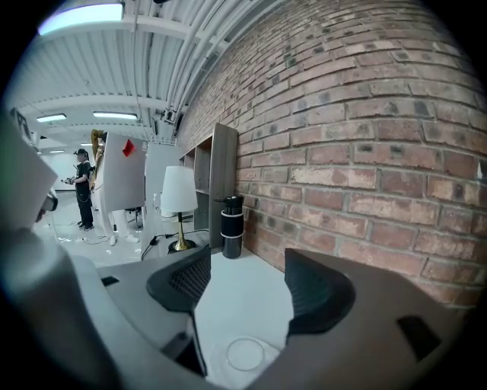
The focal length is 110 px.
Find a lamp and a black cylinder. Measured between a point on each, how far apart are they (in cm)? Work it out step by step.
Lamp: pixel (178, 198), depth ≈ 39.9 cm
Black cylinder: pixel (232, 217), depth ≈ 41.4 cm
Gap across the image ≈ 21.7 cm
Depth gap = 41.4 - 39.9 = 1.5 cm
Distance = √(gap across the image² + depth gap²) = √(21.7² + 1.5²) = 21.8 cm
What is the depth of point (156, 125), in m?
2.788
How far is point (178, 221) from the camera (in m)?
0.461
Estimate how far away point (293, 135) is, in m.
0.333
